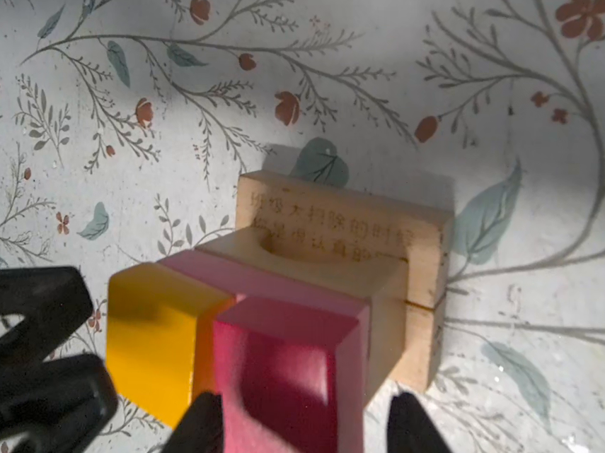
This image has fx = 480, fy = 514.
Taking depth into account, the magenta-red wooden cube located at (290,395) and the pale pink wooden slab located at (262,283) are three centimetres apart.
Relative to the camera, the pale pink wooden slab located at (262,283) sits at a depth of twelve centimetres.
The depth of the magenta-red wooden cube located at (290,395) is ten centimetres.
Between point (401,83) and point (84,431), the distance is twelve centimetres.
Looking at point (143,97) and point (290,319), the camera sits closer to point (290,319).
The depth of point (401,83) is fifteen centimetres.
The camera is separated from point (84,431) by ten centimetres.
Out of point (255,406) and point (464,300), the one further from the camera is point (464,300).
